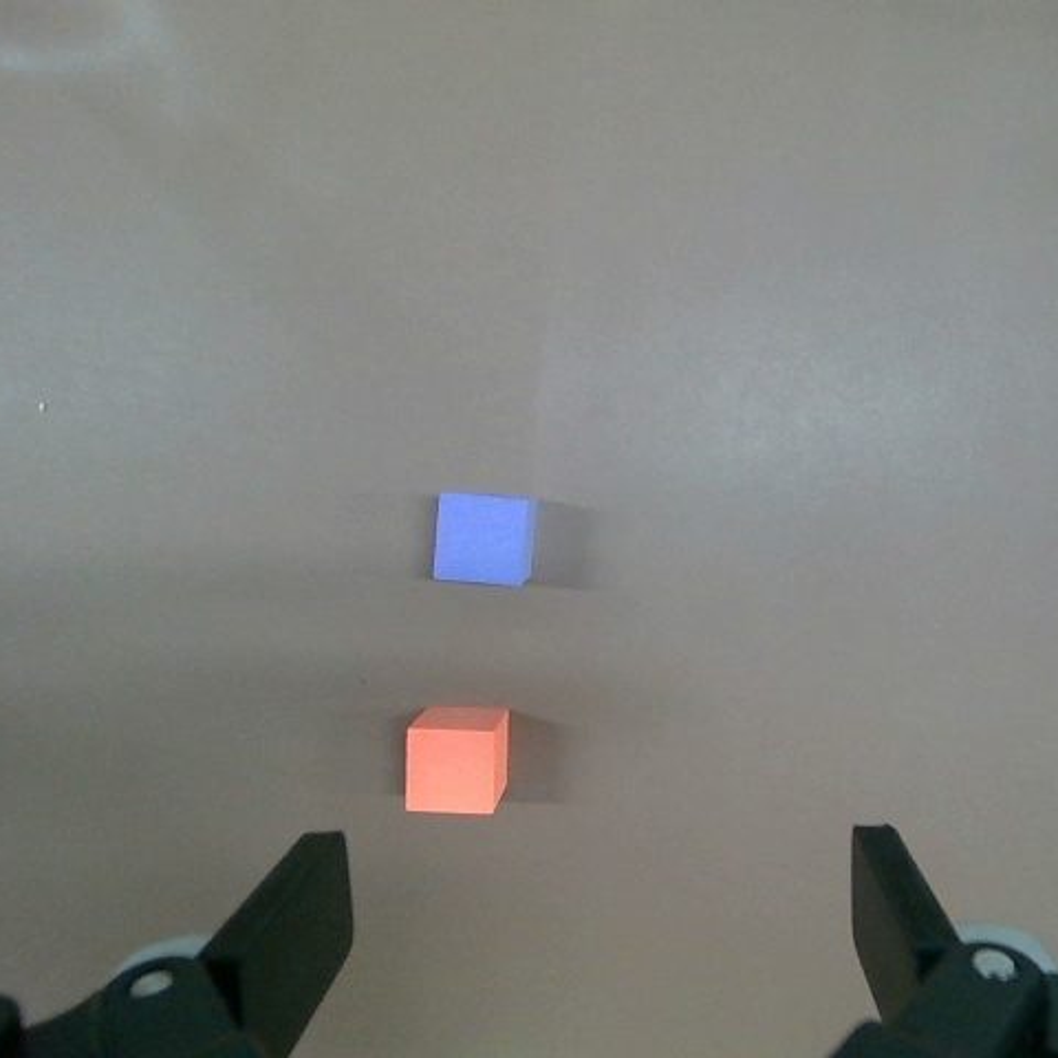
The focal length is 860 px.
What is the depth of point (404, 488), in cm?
64.3
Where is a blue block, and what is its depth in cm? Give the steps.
Pixel: (483, 530)
Opposite edges: (438, 536), (535, 542)
Size in the image = sqrt((535 - 438)^2 + (542 - 536)^2) = 97 px
Physical size ≈ 6.6 cm
Distance = focal length * physical size / size in the image = 860 * 6.6 / 97 = 58.5 cm
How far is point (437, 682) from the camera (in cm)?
65.6
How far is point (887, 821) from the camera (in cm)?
66.5
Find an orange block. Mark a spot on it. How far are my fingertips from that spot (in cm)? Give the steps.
Where the fingertips would meet: pixel (601, 843), depth ≈ 16.4 cm
Orange block: pixel (459, 743), depth ≈ 59.8 cm
Forward = object depth - fingertip depth = 59.8 - 16.4 = 43.4 cm
Right of the fingertips ≈ -12.8 cm
Down from the fingertips ≈ 8.9 cm
Straight-line distance = sqrt(forward^2 + right^2 + down^2) = sqrt(43.4^2 + (-12.8)^2 + 8.9^2) = 46.1 cm
